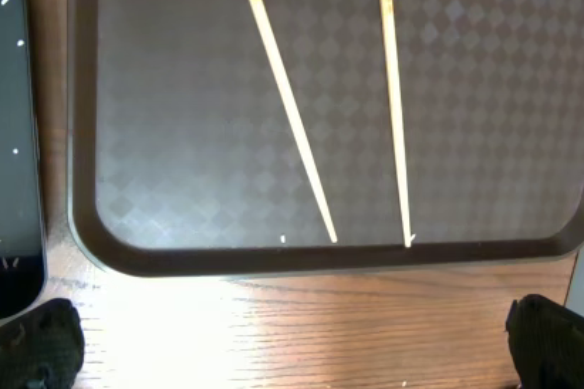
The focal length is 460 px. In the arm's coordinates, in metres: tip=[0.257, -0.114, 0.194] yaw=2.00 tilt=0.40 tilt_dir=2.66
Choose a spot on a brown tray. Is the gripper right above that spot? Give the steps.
Brown tray: pixel (502, 73)
Spot straight below the gripper: (186, 146)
Gap right in the picture: about 0.229 m
Gap up in the picture: about 0.045 m
Picture right, in the arm's axes = (cos(yaw), sin(yaw)) = (cos(2.00), sin(2.00)) = (-0.416, 0.909)
Picture up, in the arm's axes = (-sin(yaw), cos(yaw)) = (-0.909, -0.416)
Move = gap right * picture right + gap up * picture up = 0.229 * (-0.416, 0.909) + 0.045 * (-0.909, -0.416) = (-0.136, 0.189) m
Target = tip + move = (0.257, -0.114) + (-0.136, 0.189) = (0.121, 0.075) m
Distance to move = sqrt((-0.136)^2 + 0.189^2) = 0.233 m
Lined up (within 0.02 m)? 0.233 >= 0.02, so no
